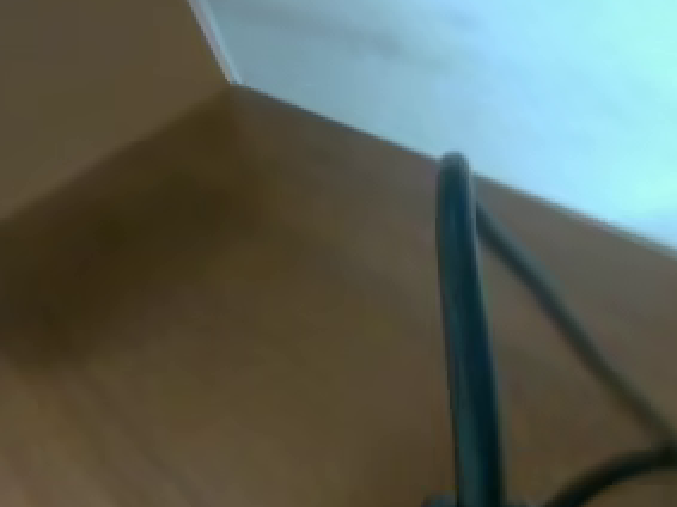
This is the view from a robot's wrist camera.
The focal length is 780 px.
**Estimate the camera's range to the spot at column 532, row 486.
A) 21.0 cm B) 48.3 cm C) 31.8 cm D) 73.2 cm**
B)

**Quick one: depth of the spot at column 496, row 44?
A) 227.7 cm B) 118.8 cm C) 62.0 cm**
C)

**Which one's further back, the spot at column 56, row 302 or the spot at column 324, row 503?
A) the spot at column 324, row 503 B) the spot at column 56, row 302**
B)

**For this image, determine the depth of the spot at column 271, row 254.
A) 78.1 cm B) 149.1 cm**
A)

**In this picture, how far from the camera is the spot at column 240, row 214?
A) 45.8 cm B) 86.1 cm**
B)

